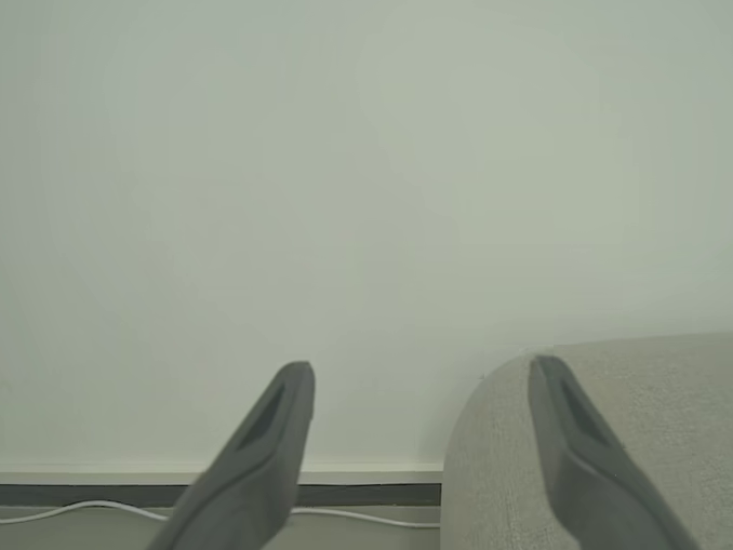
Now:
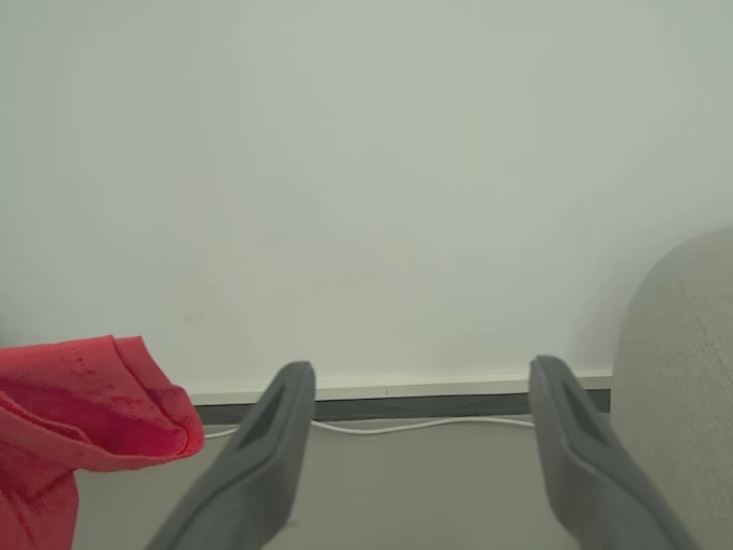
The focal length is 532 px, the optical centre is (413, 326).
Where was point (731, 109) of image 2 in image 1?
[568, 225]
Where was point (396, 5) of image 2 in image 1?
[230, 84]
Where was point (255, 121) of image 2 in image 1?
[72, 184]
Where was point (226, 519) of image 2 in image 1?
on the gripper
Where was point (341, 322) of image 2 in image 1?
[172, 402]
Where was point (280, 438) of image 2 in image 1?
on the gripper
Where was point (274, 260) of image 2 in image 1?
[94, 332]
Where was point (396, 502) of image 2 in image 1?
out of view
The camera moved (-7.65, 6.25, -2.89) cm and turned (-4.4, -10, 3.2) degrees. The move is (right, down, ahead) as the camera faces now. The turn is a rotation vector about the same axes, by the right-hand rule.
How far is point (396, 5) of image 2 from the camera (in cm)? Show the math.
Same point in image 1: (230, 84)
Lens distortion: small
Without the rotation = (230, 84) rotated by (4.4, 10, -3.2) degrees = (310, 54)
Shift in x = 310 - 396 = -86 px
Pixels from centre = 310 - 413 = -103 px
Depth = (focal length × move right - pixels from centre × move ahead) / shift = (532 × (-7.65) - (-103) × (-2.89)) / (-86) = (-4069.8 - 297.67) / (-86) = -4367.47 / (-86) = 50.8 cm
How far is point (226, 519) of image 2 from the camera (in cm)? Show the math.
Same point in image 1: it moves with the camera, so can't triangulate
Depth by eye ≈ 7.5 cm
